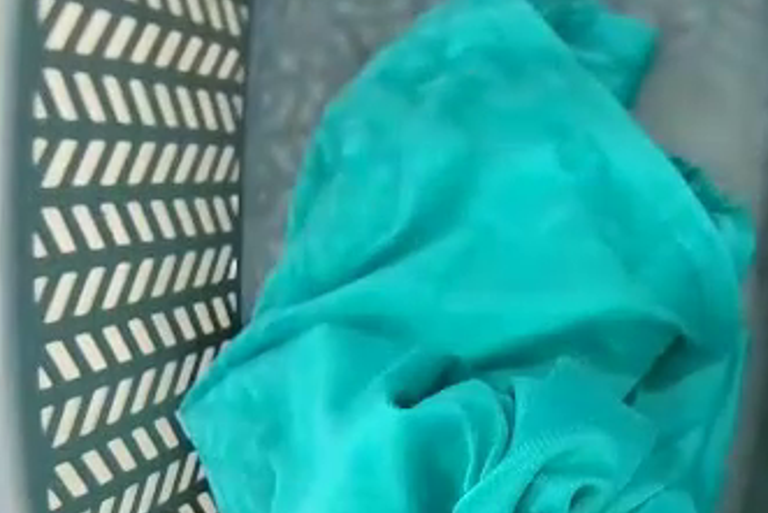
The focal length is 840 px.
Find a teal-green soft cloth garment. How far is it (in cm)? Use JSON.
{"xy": [493, 342], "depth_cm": 21.0}
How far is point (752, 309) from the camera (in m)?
0.269
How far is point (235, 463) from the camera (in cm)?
24.1
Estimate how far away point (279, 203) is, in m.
0.298
